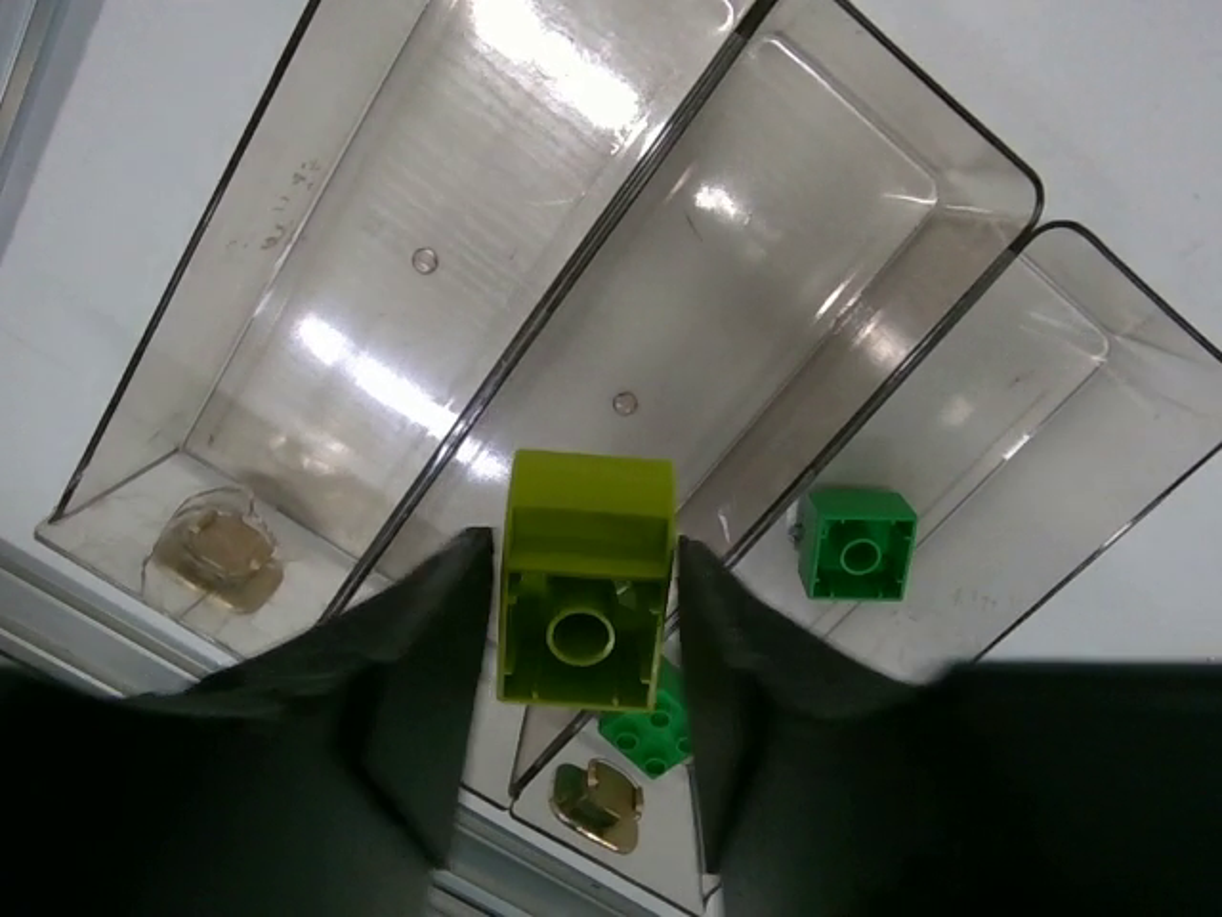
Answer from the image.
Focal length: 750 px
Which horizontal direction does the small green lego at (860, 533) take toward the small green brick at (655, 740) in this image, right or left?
left

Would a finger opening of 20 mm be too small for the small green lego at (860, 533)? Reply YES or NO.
YES

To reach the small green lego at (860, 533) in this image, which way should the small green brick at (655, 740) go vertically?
up

